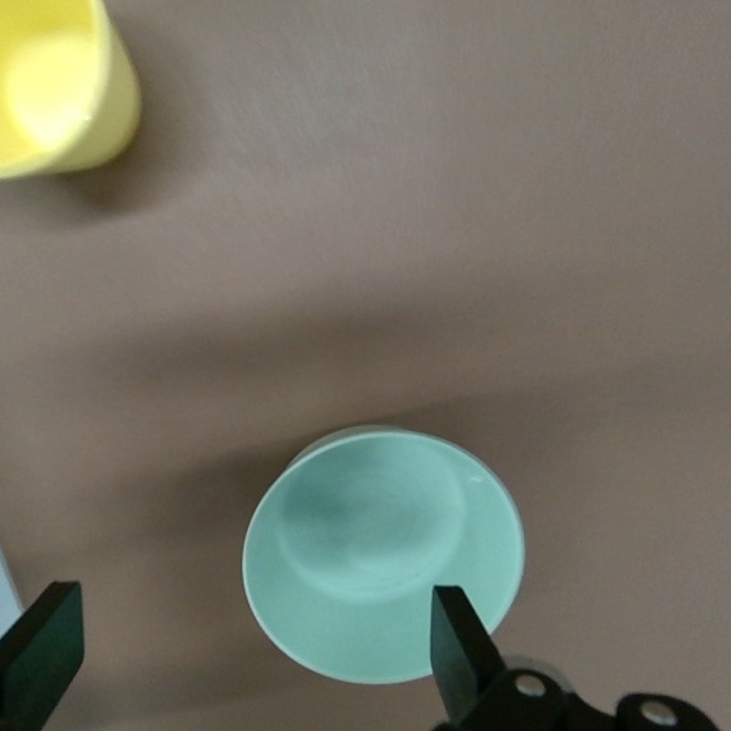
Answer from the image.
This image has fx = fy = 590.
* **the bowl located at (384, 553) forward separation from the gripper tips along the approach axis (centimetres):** 13.5
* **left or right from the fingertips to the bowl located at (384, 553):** right
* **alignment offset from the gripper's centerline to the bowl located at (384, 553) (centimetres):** 5.5 right; 4.3 down
